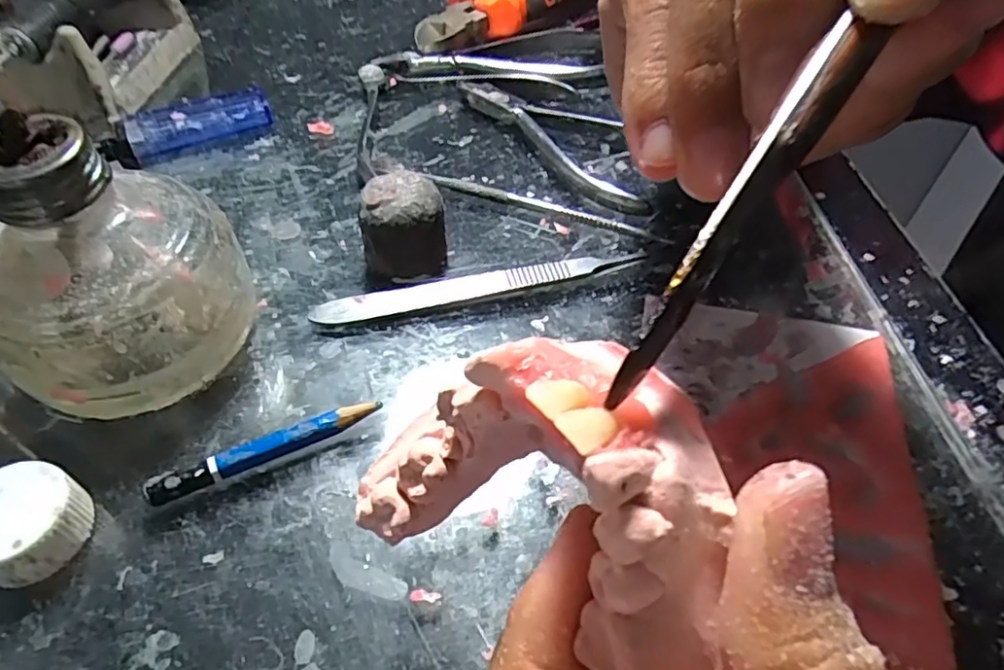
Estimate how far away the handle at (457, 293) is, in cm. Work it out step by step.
Edge pixels: (308, 317), (646, 257)
True size parallel to the image plane ≈ 12.3 cm
Size in the image = √((646 - 308)² + (317 - 257)²) = 343 px
Focal length ≈ 610 px
Depth = focal length · true size / size in the image = 610 · 12.3 / 343 = 21.9 cm
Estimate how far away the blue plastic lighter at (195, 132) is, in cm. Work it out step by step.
Edge pixels: (101, 152), (267, 100)
True size parallel to the image plane ≈ 8.2 cm
Size in the image = √((267 - 101)² + (152 - 100)²) = 174 px
Depth = focal length · true size / size in the image = 610 · 8.2 / 174 = 28.7 cm
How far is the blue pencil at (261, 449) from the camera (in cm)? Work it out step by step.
Edge pixels: (144, 497), (381, 405)
True size parallel to the image plane ≈ 7.3 cm
Size in the image = √((381 - 144)² + (497 - 405)²) = 254 px
Depth = focal length · true size / size in the image = 610 · 7.3 / 254 = 17.5 cm
